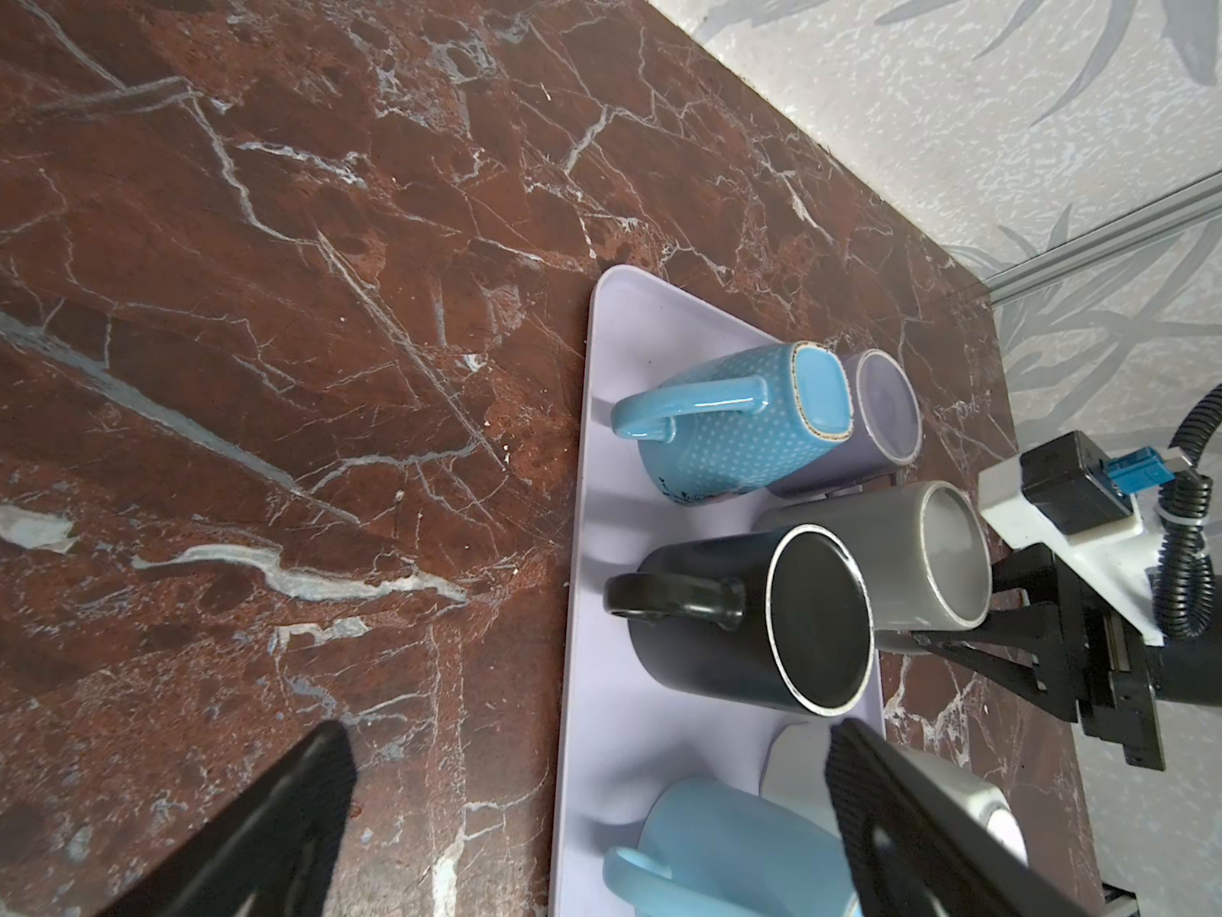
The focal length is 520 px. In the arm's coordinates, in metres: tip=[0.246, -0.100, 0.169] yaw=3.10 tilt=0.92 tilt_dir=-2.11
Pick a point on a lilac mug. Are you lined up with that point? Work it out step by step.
Lilac mug: pixel (887, 417)
Where the gripper would land if it went straight down: (384, 683)
Gap right in the image: about 0.270 m
Gap up in the image: about 0.140 m
Image right, in the arm's axes = (cos(yaw), sin(yaw)) = (cos(3.10), sin(3.10)) = (-0.999, 0.042)
Image up, in the arm's axes = (-sin(yaw), cos(yaw)) = (-0.042, -0.999)
Move = gap right * image right + gap up * image up = 0.270 * (-0.999, 0.042) + 0.140 * (-0.042, -0.999) = (-0.276, -0.129) m
Goal = tip + move = (0.246, -0.100) + (-0.276, -0.129) = (-0.030, -0.229) m
Length of the move = sqrt((-0.276)^2 + (-0.129)^2) = 0.305 m
Lined up (within 0.02 m)? 0.305 >= 0.02, so no
